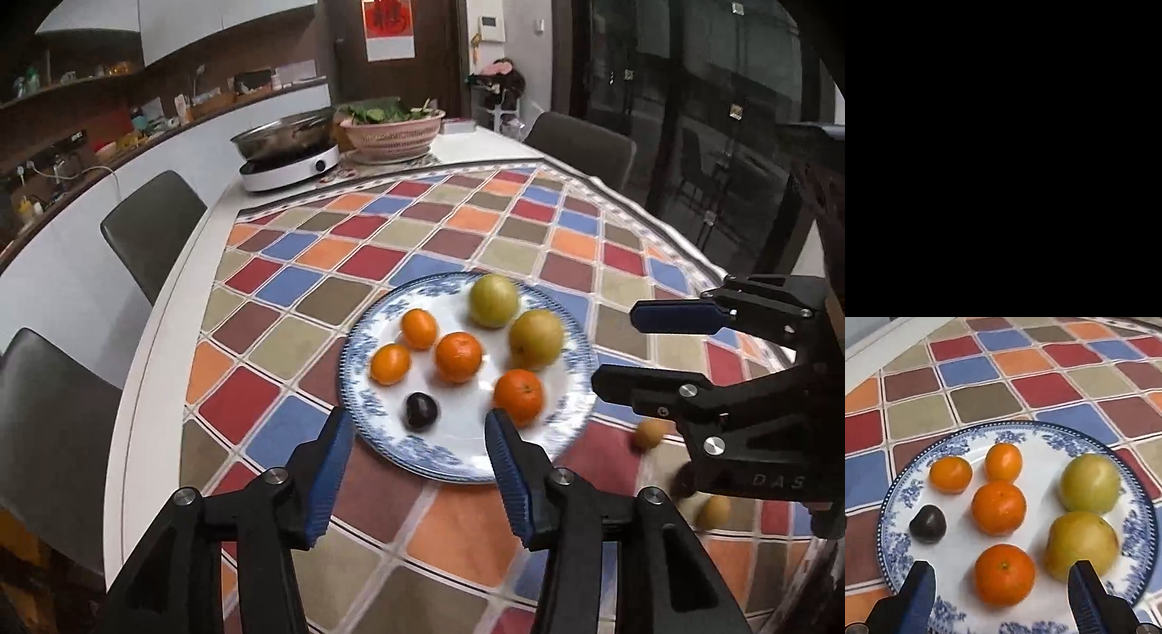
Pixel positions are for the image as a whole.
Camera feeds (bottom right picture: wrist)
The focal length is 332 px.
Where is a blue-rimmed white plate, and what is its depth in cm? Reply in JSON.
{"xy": [898, 503], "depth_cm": 26.1}
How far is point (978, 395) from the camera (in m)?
0.376
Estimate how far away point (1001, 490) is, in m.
0.236
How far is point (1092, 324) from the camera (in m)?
0.522
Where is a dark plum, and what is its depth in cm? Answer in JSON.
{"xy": [929, 522], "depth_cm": 23.5}
